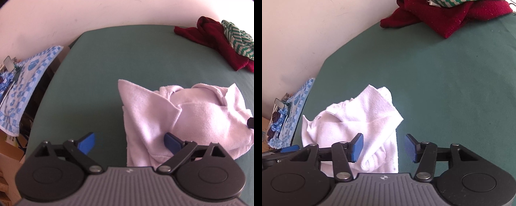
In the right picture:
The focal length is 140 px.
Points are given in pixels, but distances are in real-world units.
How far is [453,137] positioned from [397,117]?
0.266 ft

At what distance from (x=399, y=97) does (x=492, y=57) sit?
0.19 metres

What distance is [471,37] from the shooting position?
0.701ft

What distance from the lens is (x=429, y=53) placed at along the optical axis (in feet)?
0.84

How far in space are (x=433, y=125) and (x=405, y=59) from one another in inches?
6.55

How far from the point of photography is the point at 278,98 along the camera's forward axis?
1.02 m

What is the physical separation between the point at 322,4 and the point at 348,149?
2.132ft

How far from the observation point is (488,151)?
124 mm

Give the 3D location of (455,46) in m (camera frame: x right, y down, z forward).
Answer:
(0.130, -0.112, 0.228)

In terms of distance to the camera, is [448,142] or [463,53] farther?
[463,53]

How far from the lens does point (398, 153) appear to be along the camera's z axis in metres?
0.19

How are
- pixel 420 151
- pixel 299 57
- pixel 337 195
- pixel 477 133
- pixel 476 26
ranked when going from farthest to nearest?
pixel 299 57 → pixel 476 26 → pixel 477 133 → pixel 420 151 → pixel 337 195

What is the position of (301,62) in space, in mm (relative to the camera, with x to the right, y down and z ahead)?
(-561, -262, 716)

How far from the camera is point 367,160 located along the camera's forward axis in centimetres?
15.8

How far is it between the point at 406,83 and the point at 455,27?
169mm

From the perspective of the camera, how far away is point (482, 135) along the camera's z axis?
0.14 m

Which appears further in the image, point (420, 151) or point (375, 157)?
point (375, 157)

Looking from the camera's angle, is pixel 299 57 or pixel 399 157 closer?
pixel 399 157

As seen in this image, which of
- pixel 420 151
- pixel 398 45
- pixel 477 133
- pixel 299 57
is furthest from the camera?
pixel 299 57

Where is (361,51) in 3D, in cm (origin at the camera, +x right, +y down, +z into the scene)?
(-9.8, -18.1, 45.1)

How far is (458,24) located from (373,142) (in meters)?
0.28

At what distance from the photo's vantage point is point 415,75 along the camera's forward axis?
9.81 inches

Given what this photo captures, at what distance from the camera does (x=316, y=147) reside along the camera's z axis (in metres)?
0.08
